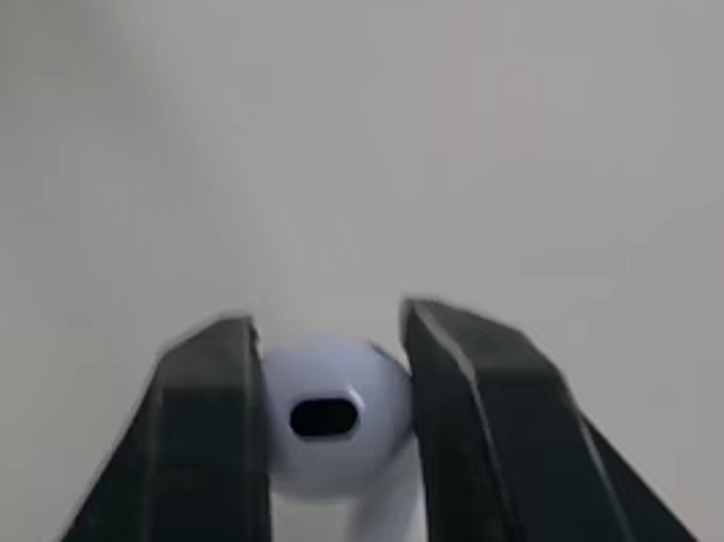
Taking depth into account, what's the distance between pixel column 641, row 483 and pixel column 448, row 432? I need it in centimetres. Reply in plain English.
=> The distance of pixel column 641, row 483 from pixel column 448, row 432 is about 1.6 centimetres.
closest to cam between pixel column 248, row 453 and pixel column 123, row 96? Reply in plain English.
=> In the depth comparison of pixel column 248, row 453 and pixel column 123, row 96, the closer one is pixel column 248, row 453.
distance camera pixel column 202, row 375
I need it in centimetres. Reply in plain English.
=> Pixel column 202, row 375 sits 8.0 centimetres from the camera.
